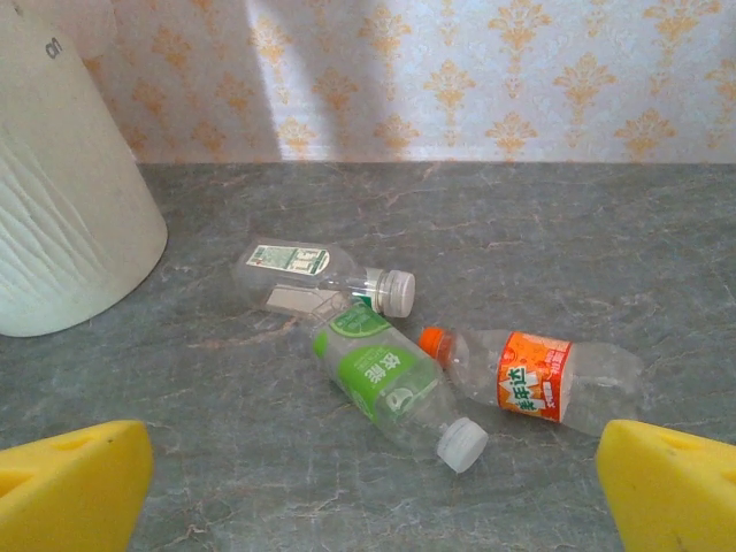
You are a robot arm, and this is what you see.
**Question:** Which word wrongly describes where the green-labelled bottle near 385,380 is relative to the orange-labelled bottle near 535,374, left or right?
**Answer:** Right

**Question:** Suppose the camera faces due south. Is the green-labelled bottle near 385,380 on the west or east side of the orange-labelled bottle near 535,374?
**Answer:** East

